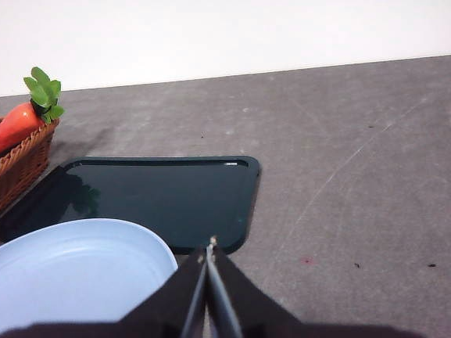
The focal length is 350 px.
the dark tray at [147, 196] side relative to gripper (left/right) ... left
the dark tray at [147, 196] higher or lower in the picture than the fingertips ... higher
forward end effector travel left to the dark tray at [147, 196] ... 25.2 centimeters
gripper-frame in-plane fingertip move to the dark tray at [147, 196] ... left 6.6 centimeters, down 7.8 centimeters
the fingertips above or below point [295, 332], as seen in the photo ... above
